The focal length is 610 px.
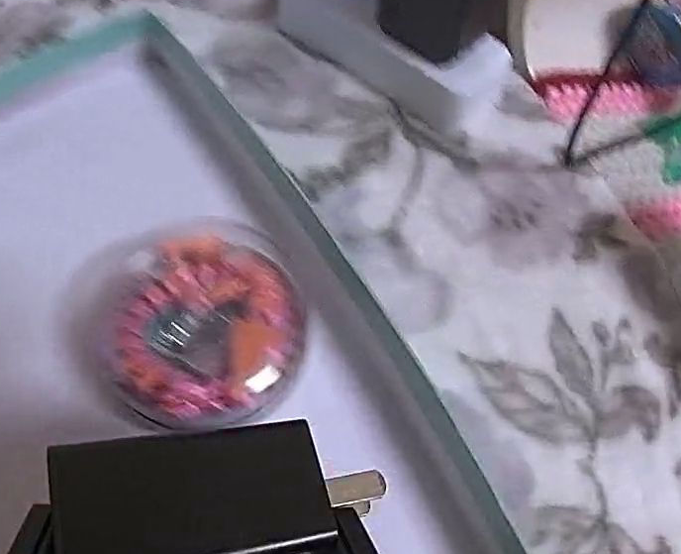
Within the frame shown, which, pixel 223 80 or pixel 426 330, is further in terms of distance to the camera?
pixel 223 80

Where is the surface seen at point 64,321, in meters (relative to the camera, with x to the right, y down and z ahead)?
(-0.099, 0.015, 0.203)

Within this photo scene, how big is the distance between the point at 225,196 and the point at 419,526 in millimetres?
143

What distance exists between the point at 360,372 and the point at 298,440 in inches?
3.74

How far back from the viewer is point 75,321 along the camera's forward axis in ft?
0.669

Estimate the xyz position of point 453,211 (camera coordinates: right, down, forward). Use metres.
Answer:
(0.047, -0.027, 0.248)

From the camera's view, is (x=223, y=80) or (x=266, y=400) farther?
(x=223, y=80)

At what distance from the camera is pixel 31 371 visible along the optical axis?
192 millimetres

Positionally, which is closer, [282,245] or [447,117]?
[282,245]

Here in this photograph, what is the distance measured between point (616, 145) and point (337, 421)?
21.1 cm

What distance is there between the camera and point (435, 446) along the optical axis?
0.185 metres

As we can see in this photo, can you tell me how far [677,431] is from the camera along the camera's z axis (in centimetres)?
21.1

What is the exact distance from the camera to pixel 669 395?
21.8 centimetres

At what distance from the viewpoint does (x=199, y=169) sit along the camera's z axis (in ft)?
0.801

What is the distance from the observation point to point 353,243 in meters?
0.236

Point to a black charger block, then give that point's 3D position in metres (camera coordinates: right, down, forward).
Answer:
(189, 513), at (-0.025, 0.040, 0.096)

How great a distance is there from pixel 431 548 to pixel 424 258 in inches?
4.22

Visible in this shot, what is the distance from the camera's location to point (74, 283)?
21.2 centimetres
